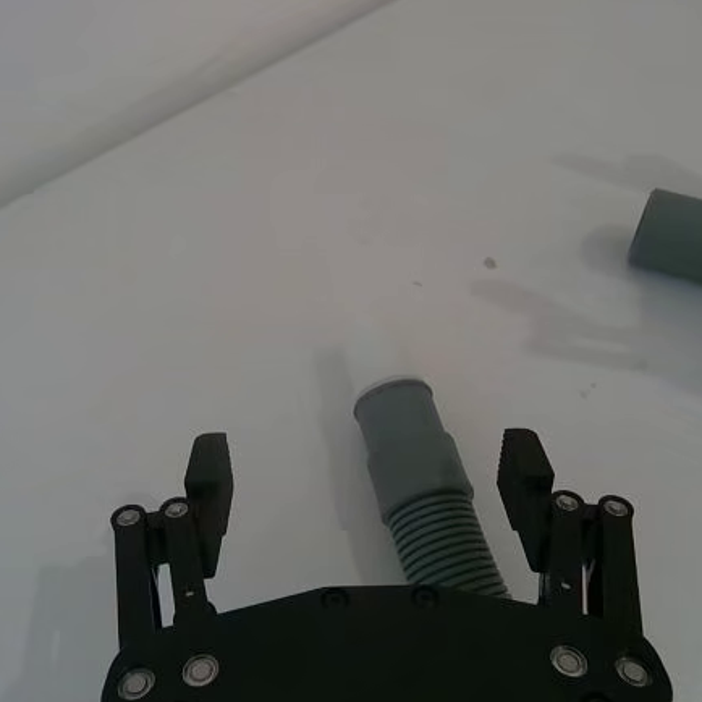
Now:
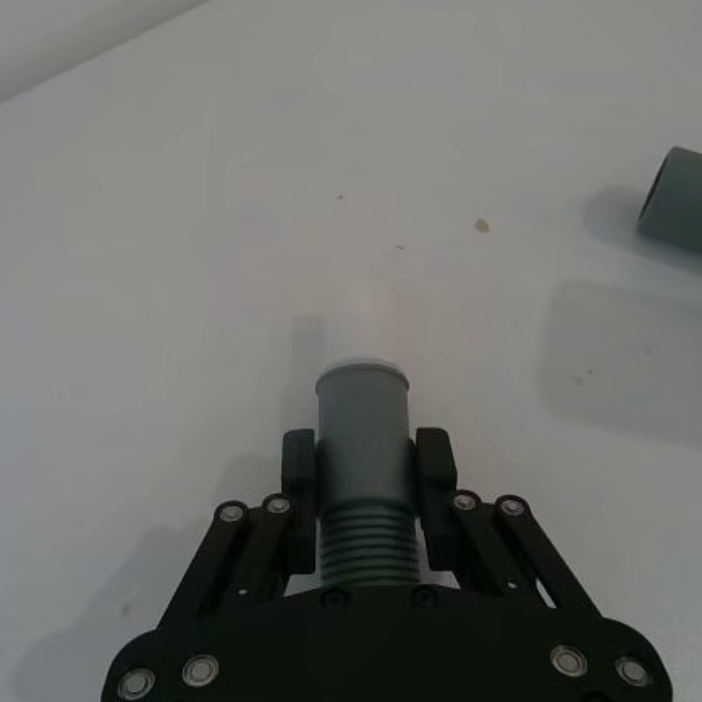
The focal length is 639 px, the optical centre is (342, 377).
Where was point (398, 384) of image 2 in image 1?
[431, 397]
